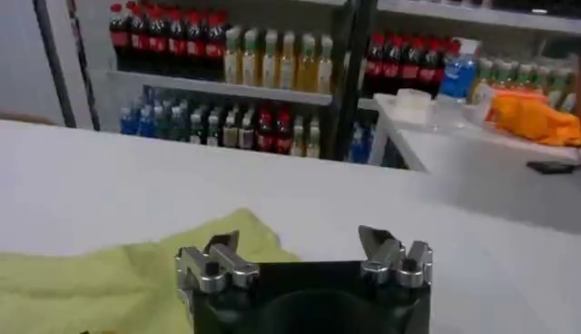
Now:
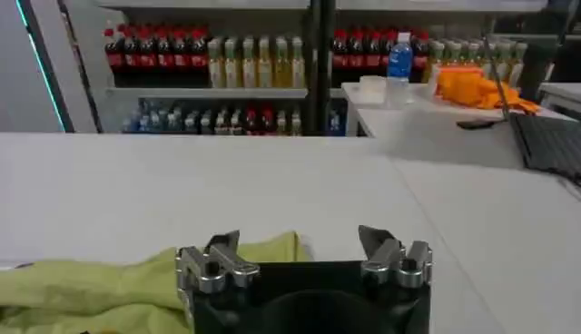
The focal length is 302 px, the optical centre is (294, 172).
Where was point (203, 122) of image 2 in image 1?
[211, 119]
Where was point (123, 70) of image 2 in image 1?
[128, 52]
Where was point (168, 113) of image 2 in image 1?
[173, 106]
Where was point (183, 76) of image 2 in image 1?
[195, 66]
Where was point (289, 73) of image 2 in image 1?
[313, 75]
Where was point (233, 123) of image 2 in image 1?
[244, 125]
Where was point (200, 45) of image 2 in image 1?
[216, 34]
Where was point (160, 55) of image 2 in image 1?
[170, 40]
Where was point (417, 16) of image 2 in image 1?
[461, 28]
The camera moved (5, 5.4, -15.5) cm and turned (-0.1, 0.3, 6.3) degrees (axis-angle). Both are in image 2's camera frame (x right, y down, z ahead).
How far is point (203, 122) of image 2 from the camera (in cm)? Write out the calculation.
In image 1: (211, 119)
Lens distortion: small
Corrected for the turn = (211, 119) rotated by (0.1, -0.3, -6.3) degrees = (204, 128)
Parallax in y = 128 - 122 = 6 px, too small to triangulate
Depth: about 141.9 cm
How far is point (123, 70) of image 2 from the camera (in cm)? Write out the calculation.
In image 1: (128, 52)
Lens distortion: small
Corrected for the turn = (128, 52) rotated by (0.1, -0.3, -6.3) degrees = (114, 70)
Parallax in x = 114 - 123 = -9 px, too small to triangulate
Depth: about 131.5 cm
